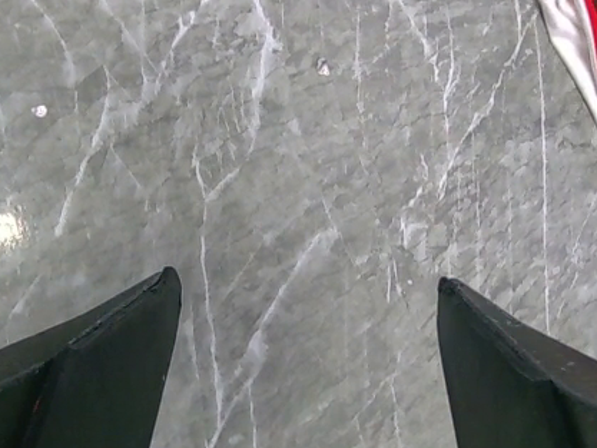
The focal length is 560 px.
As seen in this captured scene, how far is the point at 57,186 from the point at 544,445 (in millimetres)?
285

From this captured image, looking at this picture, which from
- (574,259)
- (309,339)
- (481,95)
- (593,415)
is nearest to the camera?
(593,415)

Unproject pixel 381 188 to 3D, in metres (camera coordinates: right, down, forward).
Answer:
(0.058, -0.025, 0.391)

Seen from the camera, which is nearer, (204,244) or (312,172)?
(204,244)

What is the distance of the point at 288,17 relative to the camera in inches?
14.53

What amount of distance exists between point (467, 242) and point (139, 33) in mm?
270

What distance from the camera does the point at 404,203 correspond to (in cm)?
39.9

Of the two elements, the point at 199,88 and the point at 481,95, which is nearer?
the point at 199,88

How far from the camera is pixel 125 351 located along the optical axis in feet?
0.373

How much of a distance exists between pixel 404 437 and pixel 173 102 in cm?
27.0

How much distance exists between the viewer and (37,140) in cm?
30.2

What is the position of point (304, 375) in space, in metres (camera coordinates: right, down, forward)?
(0.004, 0.097, 0.358)

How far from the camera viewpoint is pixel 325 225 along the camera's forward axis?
14.61 inches

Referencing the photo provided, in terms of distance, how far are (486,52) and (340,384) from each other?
11.18 inches

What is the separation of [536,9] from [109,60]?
1.179ft

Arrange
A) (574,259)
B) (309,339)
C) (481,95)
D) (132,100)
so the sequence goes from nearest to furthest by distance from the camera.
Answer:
(132,100) < (309,339) < (481,95) < (574,259)

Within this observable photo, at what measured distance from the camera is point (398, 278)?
0.393 meters

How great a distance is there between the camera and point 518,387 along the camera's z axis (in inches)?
3.35

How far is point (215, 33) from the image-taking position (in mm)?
347

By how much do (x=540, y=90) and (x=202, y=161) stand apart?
0.995 feet

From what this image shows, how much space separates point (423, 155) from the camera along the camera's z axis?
40.9 cm

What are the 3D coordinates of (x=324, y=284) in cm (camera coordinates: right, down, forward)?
(1.7, 3.9, 36.8)

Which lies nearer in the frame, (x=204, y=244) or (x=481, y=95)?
(x=204, y=244)
